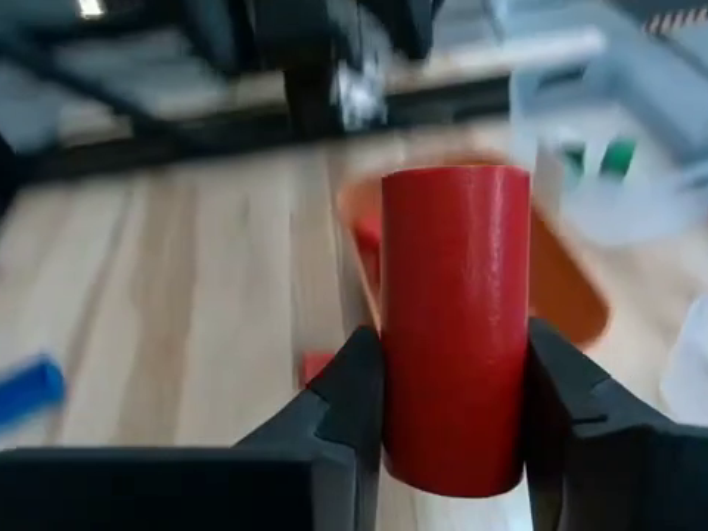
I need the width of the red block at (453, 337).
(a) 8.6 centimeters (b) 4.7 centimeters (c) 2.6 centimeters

(c)

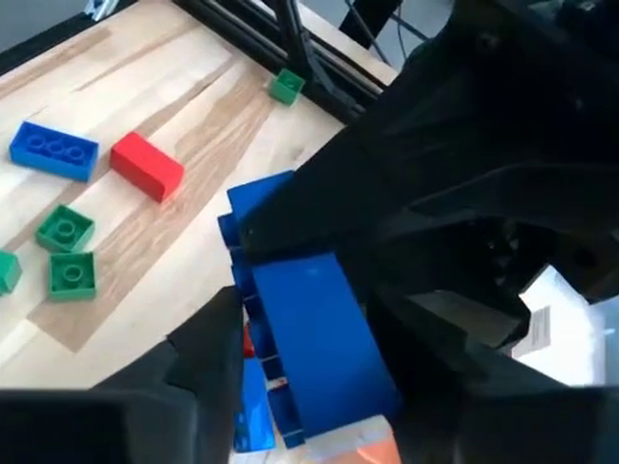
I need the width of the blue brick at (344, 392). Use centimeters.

1.9 centimeters

